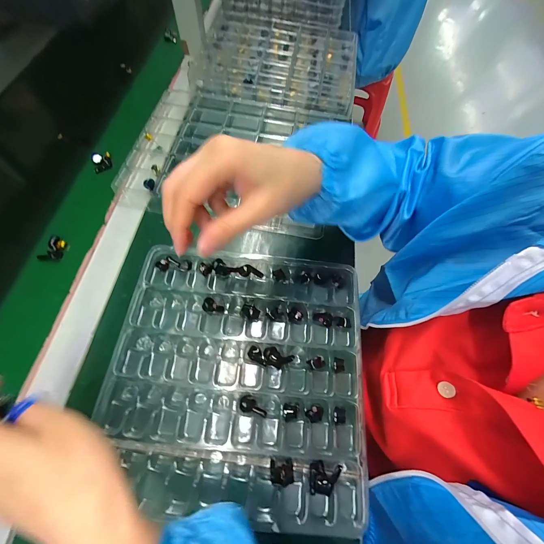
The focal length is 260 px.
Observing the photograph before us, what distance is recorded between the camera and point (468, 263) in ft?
0.800

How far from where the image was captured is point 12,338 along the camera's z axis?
51.5cm

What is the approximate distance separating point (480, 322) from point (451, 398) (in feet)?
0.203

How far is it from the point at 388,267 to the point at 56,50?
0.860 m

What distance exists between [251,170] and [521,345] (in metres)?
0.201

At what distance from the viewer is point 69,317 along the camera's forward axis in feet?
1.000

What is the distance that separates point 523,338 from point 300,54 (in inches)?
24.16

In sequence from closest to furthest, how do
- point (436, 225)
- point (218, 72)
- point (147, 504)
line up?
point (147, 504)
point (436, 225)
point (218, 72)

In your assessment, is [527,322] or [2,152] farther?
[2,152]

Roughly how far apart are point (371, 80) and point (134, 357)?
1449 millimetres

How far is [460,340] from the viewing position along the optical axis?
0.212m

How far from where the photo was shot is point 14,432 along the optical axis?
0.162 meters

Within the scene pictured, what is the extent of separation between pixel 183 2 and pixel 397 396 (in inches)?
25.31

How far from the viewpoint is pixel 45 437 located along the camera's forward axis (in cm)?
16.0

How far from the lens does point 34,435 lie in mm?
161

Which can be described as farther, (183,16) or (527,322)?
(183,16)

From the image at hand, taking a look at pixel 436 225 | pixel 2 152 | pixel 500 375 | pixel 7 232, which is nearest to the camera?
pixel 500 375

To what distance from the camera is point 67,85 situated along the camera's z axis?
664 millimetres

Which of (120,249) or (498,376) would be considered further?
(120,249)

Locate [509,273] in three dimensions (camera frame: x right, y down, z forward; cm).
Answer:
(15.1, 0.1, 16.7)

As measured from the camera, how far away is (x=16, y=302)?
20.75 inches

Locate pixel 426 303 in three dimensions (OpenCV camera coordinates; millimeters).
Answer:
(141, 28, 239)

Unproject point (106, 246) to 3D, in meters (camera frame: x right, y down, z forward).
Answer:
(-0.219, -0.034, 0.347)
